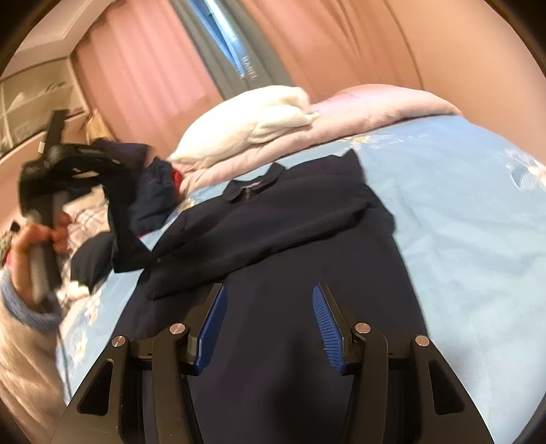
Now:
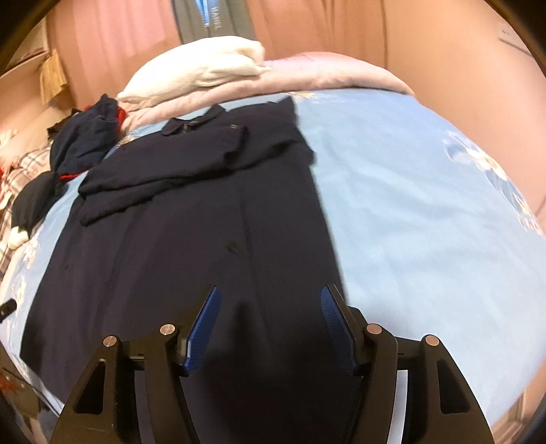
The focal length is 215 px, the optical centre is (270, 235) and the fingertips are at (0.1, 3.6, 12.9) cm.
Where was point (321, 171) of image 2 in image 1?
[405, 240]
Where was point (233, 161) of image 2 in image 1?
[308, 232]
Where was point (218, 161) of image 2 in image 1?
[292, 234]
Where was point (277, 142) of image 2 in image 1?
[353, 209]
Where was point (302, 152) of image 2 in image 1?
[381, 218]
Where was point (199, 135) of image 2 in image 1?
[265, 202]
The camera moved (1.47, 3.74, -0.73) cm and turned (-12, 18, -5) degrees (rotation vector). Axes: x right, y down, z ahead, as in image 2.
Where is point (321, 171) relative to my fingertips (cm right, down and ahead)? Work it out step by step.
In image 1: (405, 240)
Lens distortion: too large to triangulate
Depth by eye ≈ 22.1 cm
Right of the camera ≈ 5.5 cm
Down from the camera ≈ -6.9 cm
From the fingertips = (right, down, depth) - fingertips = (5.5, -6.9, 22.1) - (0.1, 3.6, 12.9) = (5.4, -10.5, 9.2) cm
Between the fingers? no
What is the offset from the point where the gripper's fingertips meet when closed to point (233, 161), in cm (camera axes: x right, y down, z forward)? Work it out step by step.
In image 1: (308, 232)
Lens distortion: too large to triangulate
Depth by eye ≈ 24.0 cm
Right of the camera ≈ -4.4 cm
Down from the camera ≈ -8.7 cm
From the fingertips = (right, down, depth) - fingertips = (-4.4, -8.7, 24.0) - (0.1, 3.6, 12.9) = (-4.5, -12.3, 11.1) cm
Between the fingers? no
